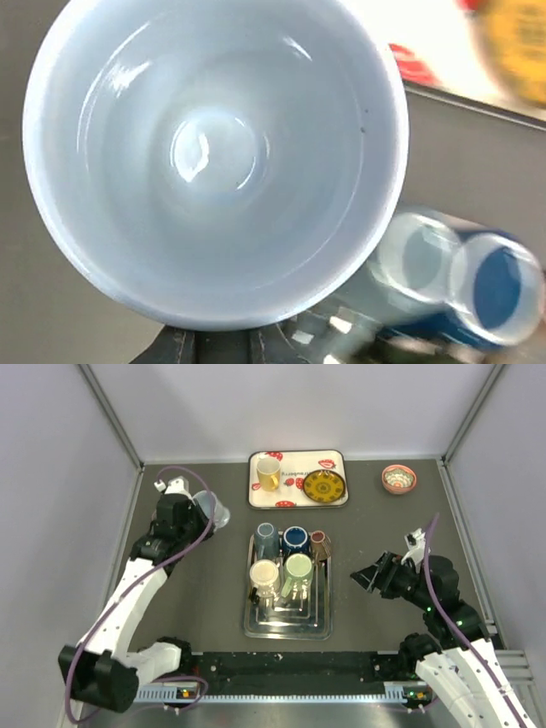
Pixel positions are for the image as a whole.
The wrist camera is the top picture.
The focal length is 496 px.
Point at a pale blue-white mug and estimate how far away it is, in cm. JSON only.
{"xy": [215, 139], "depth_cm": 14.1}
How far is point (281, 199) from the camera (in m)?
0.137
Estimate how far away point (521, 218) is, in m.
0.453
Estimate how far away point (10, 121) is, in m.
0.309
